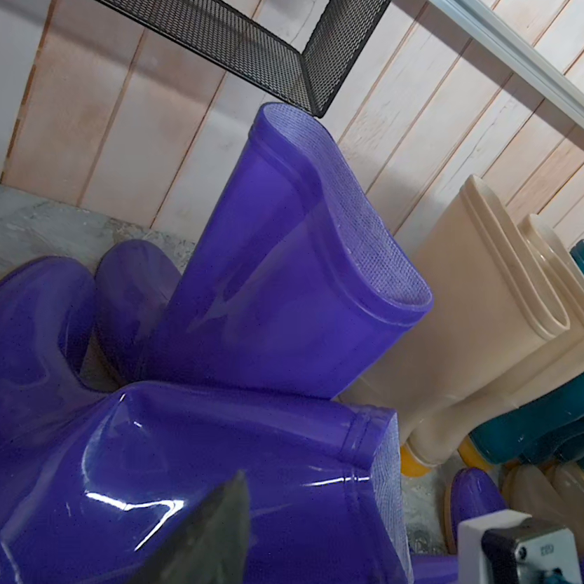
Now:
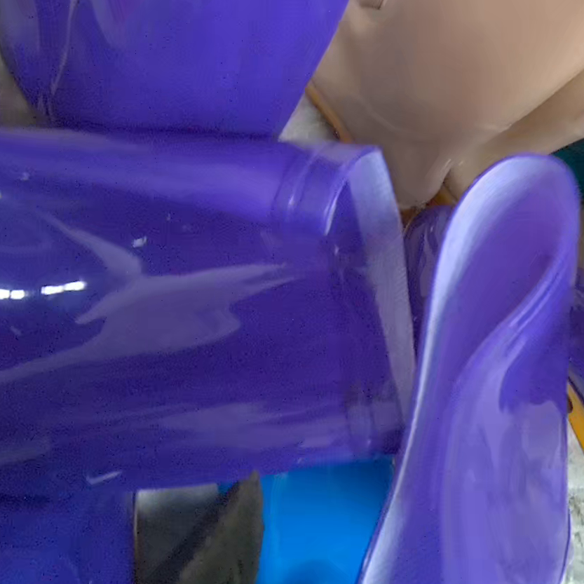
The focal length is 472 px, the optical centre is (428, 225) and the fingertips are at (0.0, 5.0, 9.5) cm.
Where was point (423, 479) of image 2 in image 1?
out of view
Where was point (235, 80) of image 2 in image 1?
[329, 371]
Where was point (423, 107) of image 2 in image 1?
[402, 378]
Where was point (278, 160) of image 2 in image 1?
[345, 419]
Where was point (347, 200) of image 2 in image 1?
[381, 447]
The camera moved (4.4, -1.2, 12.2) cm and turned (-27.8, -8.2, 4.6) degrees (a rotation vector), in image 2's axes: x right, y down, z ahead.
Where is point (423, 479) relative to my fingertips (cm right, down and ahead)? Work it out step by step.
In image 1: out of view, so can't triangulate
Estimated depth ≈ 14.3 cm
Right of the camera ≈ -0.1 cm
Down from the camera ≈ 7.2 cm
Offset = (right, down, depth) - fingertips = (-0.1, 7.2, 14.3) - (0.0, 5.0, 9.5) = (-0.1, 2.2, 4.8) cm
Between the fingers? no
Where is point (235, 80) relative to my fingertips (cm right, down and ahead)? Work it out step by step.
In image 1: (329, 371)
Lens distortion: small
Corrected for the turn = (329, 371) rotated by (27.8, 8.2, -4.6) degrees = (403, 140)
Disparity in x = 403 - 235 = 168 px
Pixels from centre = 403 - 428 = -25 px
Depth = (focal length * move right - pixels from centre * move ahead) / disparity = (472 * 4.4 - (-25) * 12.2) / 168 = (2076.8 - (-305)) / 168 = 2381.8 / 168 = 14.2 cm
Right of the camera ≈ -5.8 cm
Down from the camera ≈ -4.1 cm
Offset = (right, down, depth) - fingertips = (-5.8, -4.1, 14.2) - (0.0, 5.0, 9.5) = (-5.8, -9.1, 4.7) cm
Between the fingers? no
